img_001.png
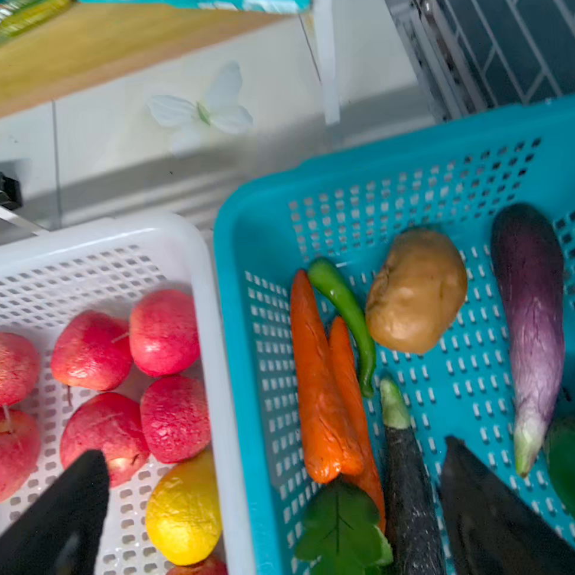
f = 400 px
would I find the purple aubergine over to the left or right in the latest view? Right.
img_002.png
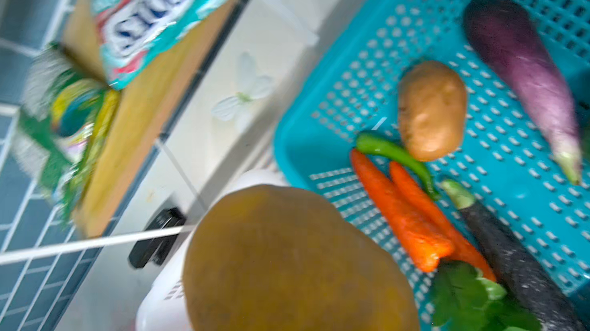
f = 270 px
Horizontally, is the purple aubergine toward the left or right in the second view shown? Right.
